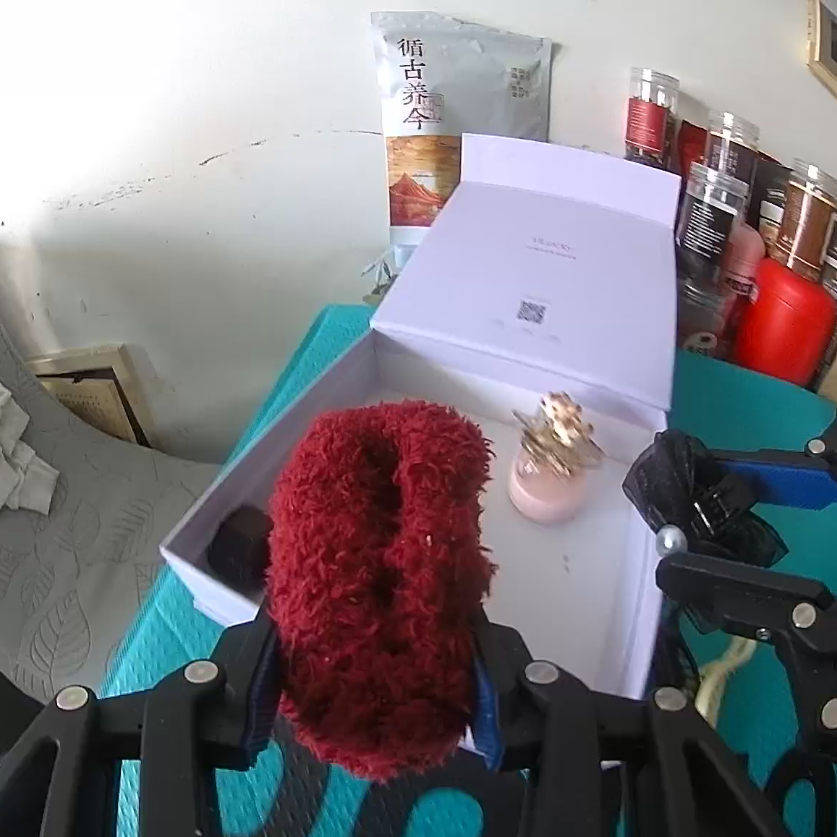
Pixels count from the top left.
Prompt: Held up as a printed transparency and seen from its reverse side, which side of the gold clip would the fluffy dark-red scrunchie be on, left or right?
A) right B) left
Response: A)

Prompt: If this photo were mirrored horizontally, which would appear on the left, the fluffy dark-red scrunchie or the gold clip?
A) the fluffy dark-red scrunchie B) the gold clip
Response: B)

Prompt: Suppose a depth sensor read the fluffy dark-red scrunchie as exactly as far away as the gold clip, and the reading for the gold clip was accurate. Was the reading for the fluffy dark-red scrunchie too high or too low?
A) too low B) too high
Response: B)

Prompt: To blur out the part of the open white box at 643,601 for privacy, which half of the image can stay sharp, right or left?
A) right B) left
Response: B)

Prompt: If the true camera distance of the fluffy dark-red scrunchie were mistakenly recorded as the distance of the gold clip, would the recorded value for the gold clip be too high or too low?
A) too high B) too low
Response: B)

